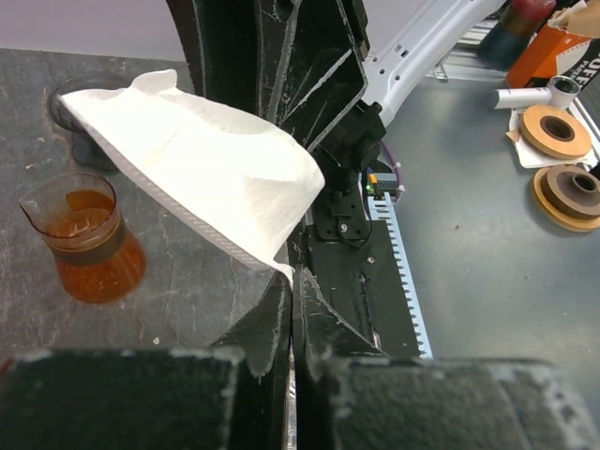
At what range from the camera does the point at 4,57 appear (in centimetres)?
60.1

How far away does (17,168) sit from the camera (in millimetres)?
504

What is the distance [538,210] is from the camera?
0.619 metres

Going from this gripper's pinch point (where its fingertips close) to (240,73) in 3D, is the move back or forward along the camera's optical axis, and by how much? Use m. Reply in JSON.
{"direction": "forward", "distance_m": 0.051}

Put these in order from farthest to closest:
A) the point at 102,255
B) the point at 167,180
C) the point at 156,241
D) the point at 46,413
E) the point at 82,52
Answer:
1. the point at 82,52
2. the point at 156,241
3. the point at 102,255
4. the point at 167,180
5. the point at 46,413

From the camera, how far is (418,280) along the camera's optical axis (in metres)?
0.517

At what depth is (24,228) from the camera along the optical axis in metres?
0.464

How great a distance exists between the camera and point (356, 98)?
0.206 m

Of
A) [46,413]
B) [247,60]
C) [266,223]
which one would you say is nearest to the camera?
[46,413]

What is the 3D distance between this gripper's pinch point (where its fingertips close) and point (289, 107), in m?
0.077

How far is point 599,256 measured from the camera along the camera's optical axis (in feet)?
1.943

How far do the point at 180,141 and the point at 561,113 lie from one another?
0.792 m

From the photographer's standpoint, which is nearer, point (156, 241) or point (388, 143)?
point (156, 241)

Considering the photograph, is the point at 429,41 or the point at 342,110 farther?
the point at 429,41

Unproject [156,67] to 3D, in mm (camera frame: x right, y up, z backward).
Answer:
(-232, 253, -647)

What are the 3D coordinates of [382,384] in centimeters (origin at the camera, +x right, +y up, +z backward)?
(0.7, -1.3, -3.2)

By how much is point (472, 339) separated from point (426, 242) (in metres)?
0.137

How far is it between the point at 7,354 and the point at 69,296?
0.247 ft

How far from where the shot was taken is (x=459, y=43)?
0.823 m

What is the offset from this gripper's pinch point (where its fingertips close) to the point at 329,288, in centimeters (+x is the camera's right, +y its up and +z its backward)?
(3.8, -5.7, -34.0)

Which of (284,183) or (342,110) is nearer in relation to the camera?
(284,183)

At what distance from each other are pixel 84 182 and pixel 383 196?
1.256 ft

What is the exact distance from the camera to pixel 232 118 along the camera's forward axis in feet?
0.423

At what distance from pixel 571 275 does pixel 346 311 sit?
338 millimetres

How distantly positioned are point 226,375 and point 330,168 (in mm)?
492

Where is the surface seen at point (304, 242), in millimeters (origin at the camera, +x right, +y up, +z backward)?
(5, -22, -524)

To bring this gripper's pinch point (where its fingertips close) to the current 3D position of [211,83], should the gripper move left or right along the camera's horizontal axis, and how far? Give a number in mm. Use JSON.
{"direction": "left", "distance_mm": 39}
